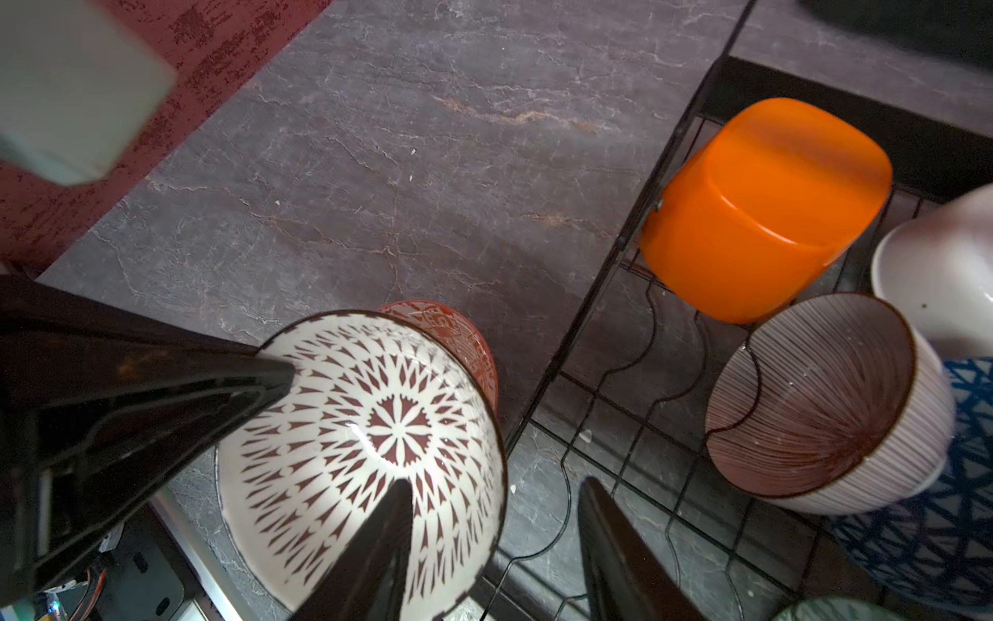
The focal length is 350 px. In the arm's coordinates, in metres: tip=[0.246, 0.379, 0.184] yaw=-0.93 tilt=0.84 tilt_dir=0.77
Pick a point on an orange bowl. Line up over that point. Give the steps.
Orange bowl: pixel (763, 215)
Spot straight below the gripper: (503, 492)
Error right in the image ≈ 0.131 m
Error up in the image ≈ 0.119 m
Image right, in the arm's axes = (cos(yaw), sin(yaw)) = (cos(-0.93), sin(-0.93)) = (0.598, -0.802)
Image up, in the arm's axes = (-sin(yaw), cos(yaw)) = (0.802, 0.598)
Move = error right · image right + error up · image up = 0.131 · (0.598, -0.802) + 0.119 · (0.802, 0.598) = (0.174, -0.034) m
Goal = tip + move = (0.246, 0.379) + (0.174, -0.034) = (0.420, 0.345) m
Distance to move = √(0.174² + (-0.034)²) = 0.177 m
Lined up already (within 0.02 m)? 0.177 ≥ 0.02, so no
